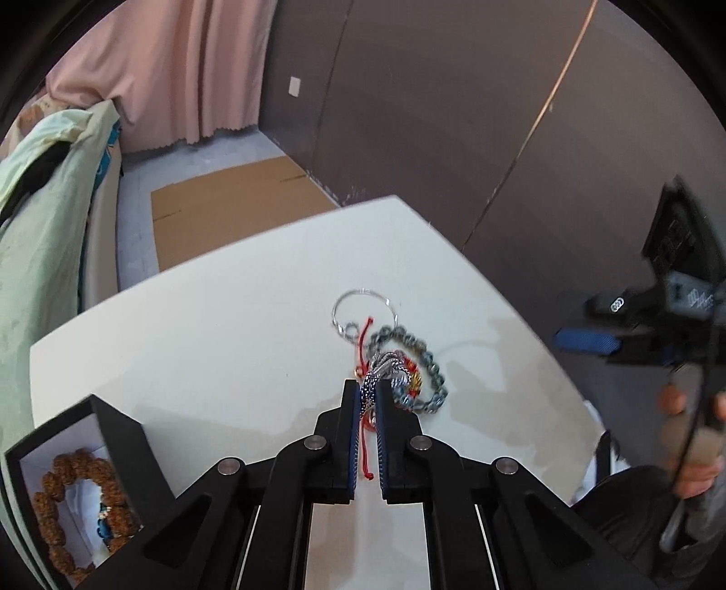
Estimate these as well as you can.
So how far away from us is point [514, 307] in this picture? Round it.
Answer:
Close to 62 centimeters.
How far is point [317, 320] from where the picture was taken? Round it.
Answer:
Estimated at 20 centimeters.
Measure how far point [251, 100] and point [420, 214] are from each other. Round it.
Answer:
That's roughly 121 centimeters.
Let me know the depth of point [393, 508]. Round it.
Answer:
Estimated at 14 centimeters.
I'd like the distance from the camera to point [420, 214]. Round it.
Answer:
74 centimeters, roughly.
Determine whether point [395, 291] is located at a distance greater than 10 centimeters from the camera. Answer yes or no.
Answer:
yes
